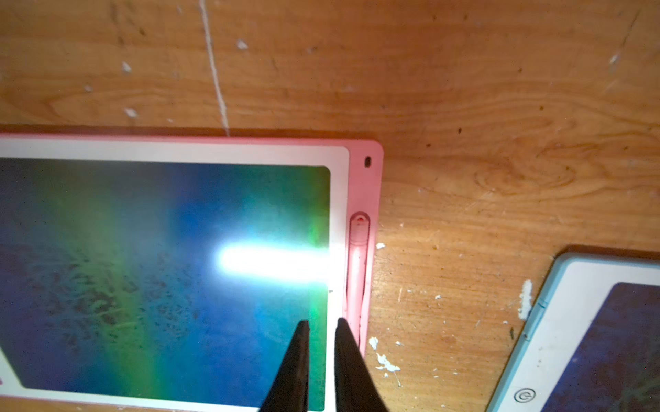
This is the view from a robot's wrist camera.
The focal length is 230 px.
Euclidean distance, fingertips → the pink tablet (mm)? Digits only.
96
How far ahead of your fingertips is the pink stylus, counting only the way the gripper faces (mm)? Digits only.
40
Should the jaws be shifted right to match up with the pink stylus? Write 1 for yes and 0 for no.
1
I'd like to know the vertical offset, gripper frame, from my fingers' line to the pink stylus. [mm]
up: 23
